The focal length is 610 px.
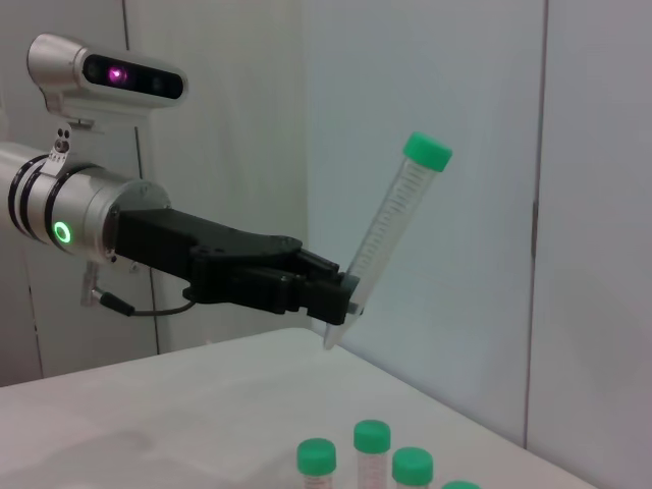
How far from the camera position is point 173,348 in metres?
2.10

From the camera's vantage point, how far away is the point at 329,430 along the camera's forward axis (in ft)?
2.04

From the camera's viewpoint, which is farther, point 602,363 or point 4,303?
point 4,303

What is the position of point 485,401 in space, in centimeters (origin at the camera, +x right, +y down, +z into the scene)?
(15.3, 15.6, 62.3)

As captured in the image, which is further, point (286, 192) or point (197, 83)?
point (197, 83)

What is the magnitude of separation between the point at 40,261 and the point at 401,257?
1.71 meters

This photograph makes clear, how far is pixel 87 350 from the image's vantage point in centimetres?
217.5

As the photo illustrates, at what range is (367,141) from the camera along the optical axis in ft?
2.46

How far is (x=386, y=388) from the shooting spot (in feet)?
2.35

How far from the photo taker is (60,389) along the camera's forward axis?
0.72 meters

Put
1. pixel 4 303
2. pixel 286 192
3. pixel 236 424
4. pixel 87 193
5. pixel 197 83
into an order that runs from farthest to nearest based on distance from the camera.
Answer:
1. pixel 4 303
2. pixel 197 83
3. pixel 286 192
4. pixel 236 424
5. pixel 87 193

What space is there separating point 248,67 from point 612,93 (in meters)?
0.99

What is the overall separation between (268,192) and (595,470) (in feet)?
3.05

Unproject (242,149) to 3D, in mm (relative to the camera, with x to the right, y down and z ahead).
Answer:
(-206, -223, 1414)

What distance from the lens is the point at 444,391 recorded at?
67.7cm

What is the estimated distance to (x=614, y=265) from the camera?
1.586ft

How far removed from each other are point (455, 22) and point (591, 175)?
0.21 metres
